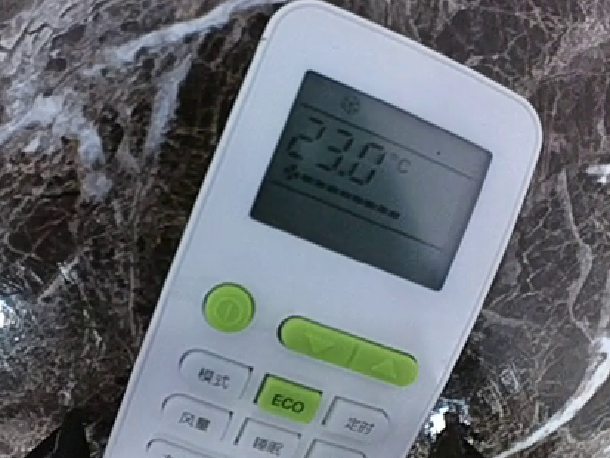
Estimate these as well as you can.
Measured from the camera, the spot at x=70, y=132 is 0.092m away.
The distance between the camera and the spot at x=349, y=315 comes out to 0.086m.
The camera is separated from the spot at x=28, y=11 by 0.087m.
